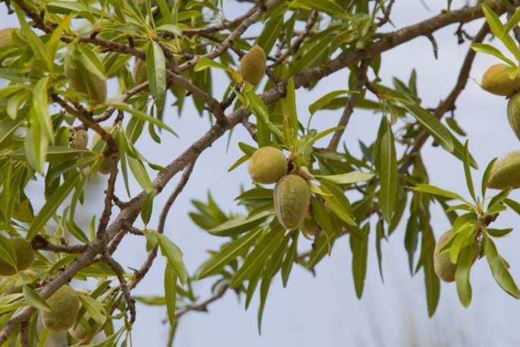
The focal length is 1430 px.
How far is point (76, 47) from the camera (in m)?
0.854
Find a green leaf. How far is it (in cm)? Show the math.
Pixel: (388, 172)
Edge pixels: (385, 118), (388, 222)
Size in pixels = sqrt((388 - 385)^2 + (222 - 118)^2) = 104 px
Real size: about 8.1 cm
Depth = focal length * real size / size in pixels = 1430 * 8.1 / 104 = 111.4 cm
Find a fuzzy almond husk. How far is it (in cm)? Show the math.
Pixel: (291, 200)
Edge pixels: (289, 229), (293, 175)
Size in pixels = sqrt((293 - 289)^2 + (229 - 175)^2) = 54 px
Real size: about 3.4 cm
Depth = focal length * real size / size in pixels = 1430 * 3.4 / 54 = 90.0 cm
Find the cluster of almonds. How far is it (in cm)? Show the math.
Pixel: (284, 188)
Edge pixels: (259, 149), (312, 234)
Size in pixels = sqrt((312 - 259)^2 + (234 - 149)^2) = 100 px
Real size: about 6.3 cm
Depth = focal length * real size / size in pixels = 1430 * 6.3 / 100 = 90.1 cm
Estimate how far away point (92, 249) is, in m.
0.918
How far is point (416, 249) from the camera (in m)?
1.292
